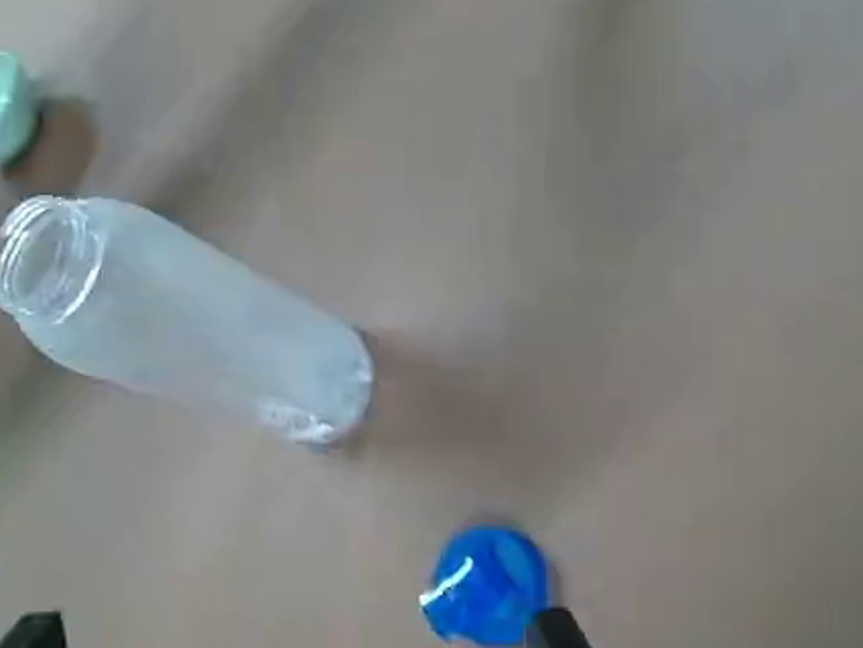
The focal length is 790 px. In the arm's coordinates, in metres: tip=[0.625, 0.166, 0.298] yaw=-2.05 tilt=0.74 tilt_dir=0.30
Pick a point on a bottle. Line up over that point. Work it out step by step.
Bottle: at (126, 299)
Where the gripper would land: (653, 636)
Offset right in the image ≈ -0.166 m
Offset up in the image ≈ 0.145 m
Image right, in the arm's axes = (cos(yaw), sin(yaw)) = (cos(-2.05), sin(-2.05)) = (-0.461, -0.887)
Image up, in the arm's axes = (-sin(yaw), cos(yaw)) = (0.887, -0.461)
Move = offset right · image right + offset up · image up = -0.166 · (-0.461, -0.887) + 0.145 · (0.887, -0.461) = (0.205, 0.080) m
Target = tip + move = (0.625, 0.166) + (0.205, 0.080) = (0.830, 0.246) m
Length of the move = √(0.205² + 0.080²) = 0.220 m
Already lined up (within 0.02 m)? 0.220 ≥ 0.02, so no
